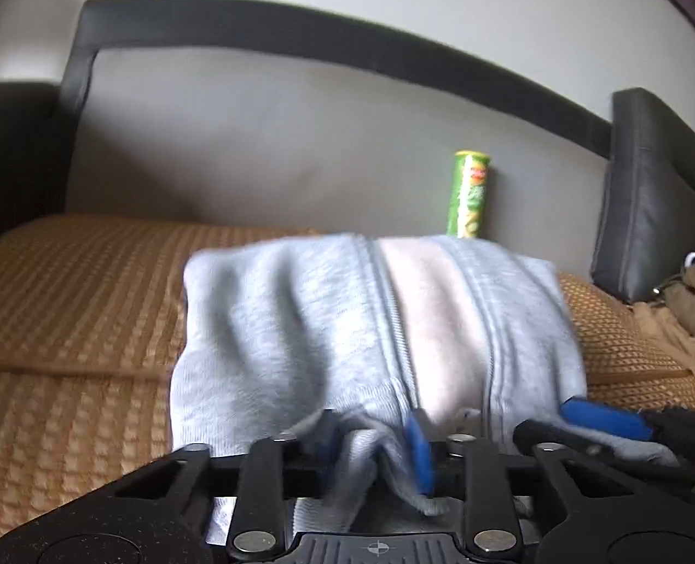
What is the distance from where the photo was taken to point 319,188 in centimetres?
77.4

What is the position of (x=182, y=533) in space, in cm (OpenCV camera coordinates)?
(-3.0, 4.2, 5.7)

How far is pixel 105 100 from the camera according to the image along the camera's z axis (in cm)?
64.1

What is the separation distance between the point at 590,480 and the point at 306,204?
0.74 meters

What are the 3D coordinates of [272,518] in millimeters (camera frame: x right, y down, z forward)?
(-15, 43, 66)

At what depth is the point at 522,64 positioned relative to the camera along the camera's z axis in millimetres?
817

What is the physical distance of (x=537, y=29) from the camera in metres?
0.80

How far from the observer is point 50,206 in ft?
2.10

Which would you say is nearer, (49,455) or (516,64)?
(49,455)

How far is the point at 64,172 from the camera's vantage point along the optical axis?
2.137 feet

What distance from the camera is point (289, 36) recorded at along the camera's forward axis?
2.270 ft

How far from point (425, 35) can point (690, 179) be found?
0.80 meters

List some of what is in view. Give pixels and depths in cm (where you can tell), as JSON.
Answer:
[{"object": "woven brown mat", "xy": [57, 304]}, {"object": "green chip can", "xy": [469, 194], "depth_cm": 80.8}, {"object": "grey zip-up sweatshirt", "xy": [303, 326]}]

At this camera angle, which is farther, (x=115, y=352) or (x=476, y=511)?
(x=115, y=352)

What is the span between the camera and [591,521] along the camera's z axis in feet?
0.18

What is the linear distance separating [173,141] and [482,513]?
78.5 cm

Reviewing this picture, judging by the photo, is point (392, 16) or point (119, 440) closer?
point (119, 440)

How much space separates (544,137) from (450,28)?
1.108 feet
